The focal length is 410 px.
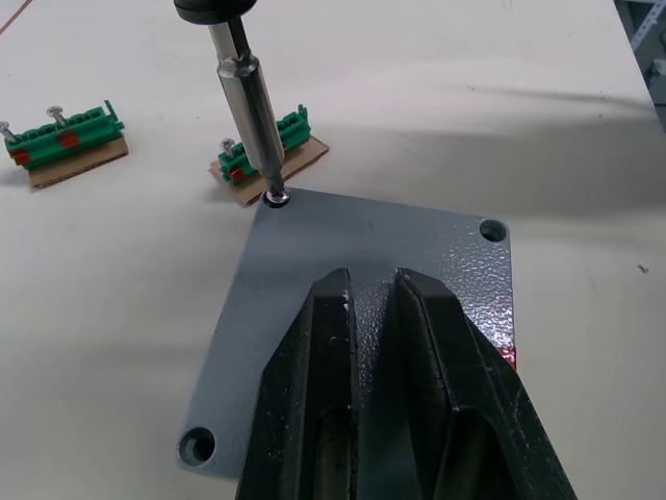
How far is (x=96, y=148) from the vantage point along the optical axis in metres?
0.194

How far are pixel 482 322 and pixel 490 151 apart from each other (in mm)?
135

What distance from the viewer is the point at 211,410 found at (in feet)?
0.283

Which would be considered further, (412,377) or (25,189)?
(25,189)

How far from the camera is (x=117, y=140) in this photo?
0.198 meters

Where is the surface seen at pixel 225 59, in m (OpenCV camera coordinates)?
(-0.022, -0.038, 0.082)

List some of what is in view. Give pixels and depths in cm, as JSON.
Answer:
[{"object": "flat grey lid", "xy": [416, 238], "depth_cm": 11.0}]

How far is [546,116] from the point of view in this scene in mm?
221

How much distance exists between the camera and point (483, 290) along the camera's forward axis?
10.1 centimetres

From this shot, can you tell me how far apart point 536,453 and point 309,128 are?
166mm

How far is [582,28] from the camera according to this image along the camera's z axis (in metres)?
0.268

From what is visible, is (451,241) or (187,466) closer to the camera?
(187,466)

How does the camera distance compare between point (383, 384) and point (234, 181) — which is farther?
point (234, 181)

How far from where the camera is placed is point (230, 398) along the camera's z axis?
0.088 m

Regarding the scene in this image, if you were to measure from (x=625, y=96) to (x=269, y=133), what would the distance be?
0.774ft

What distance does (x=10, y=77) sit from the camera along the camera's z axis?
22.6cm

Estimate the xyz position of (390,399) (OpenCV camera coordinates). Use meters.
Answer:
(0.012, 0.031, 0.084)

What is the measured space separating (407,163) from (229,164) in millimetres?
84
